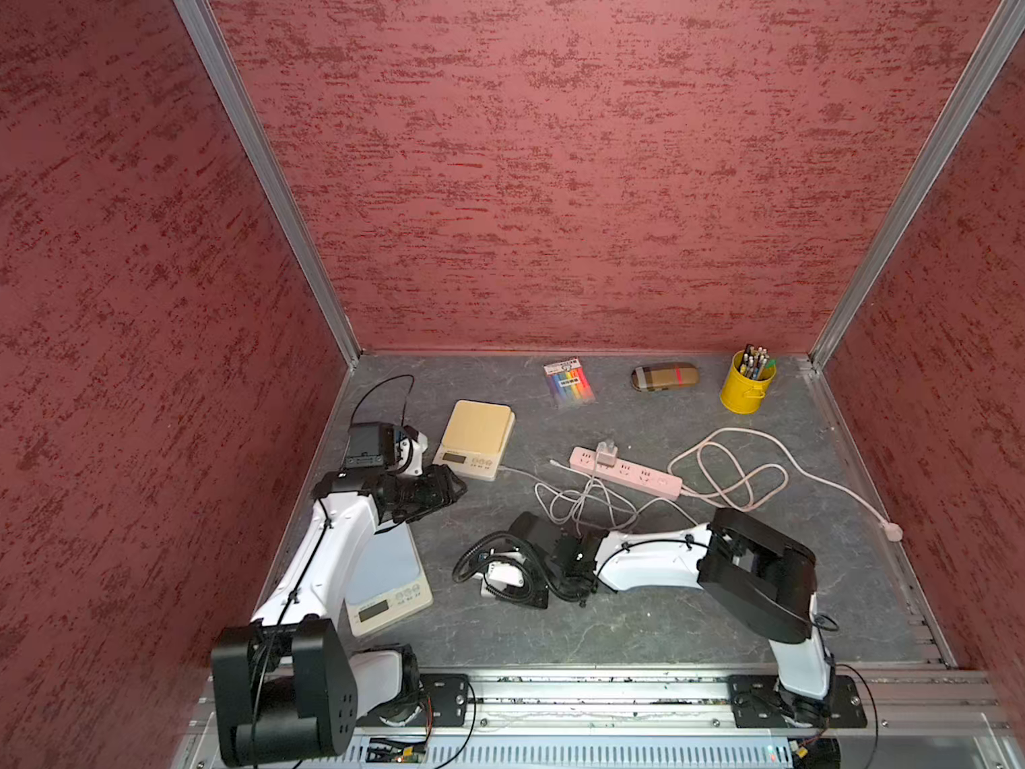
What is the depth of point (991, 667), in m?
0.774
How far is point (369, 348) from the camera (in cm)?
125.8
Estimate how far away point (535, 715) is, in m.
0.747
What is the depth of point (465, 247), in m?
1.030
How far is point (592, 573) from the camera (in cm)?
64.0
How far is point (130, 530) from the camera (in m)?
0.629
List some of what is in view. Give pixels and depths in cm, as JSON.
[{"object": "white grey kitchen scale", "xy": [402, 590], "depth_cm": 84.6}, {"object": "brown plaid pencil case", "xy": [667, 374], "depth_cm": 117.7}, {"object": "pens in cup", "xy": [754, 362], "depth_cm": 99.2}, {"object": "rainbow highlighter pack", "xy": [570, 382], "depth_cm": 115.1}, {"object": "yellow pen cup", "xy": [741, 394], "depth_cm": 107.1}]
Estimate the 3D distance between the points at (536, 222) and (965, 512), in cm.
92.9
